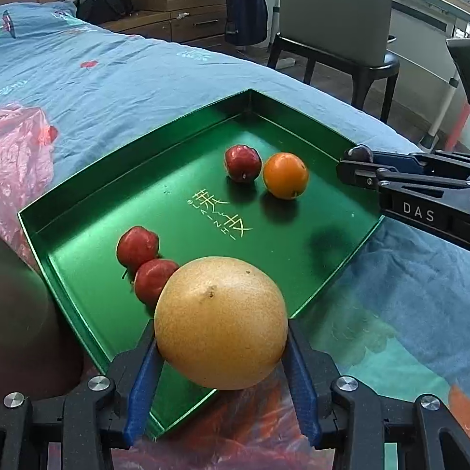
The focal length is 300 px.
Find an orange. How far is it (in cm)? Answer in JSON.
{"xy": [284, 173], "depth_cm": 23.5}
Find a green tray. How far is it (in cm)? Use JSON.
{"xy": [166, 182], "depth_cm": 27.2}
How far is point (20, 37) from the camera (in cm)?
67.7
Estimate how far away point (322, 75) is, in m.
1.574
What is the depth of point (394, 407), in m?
0.066
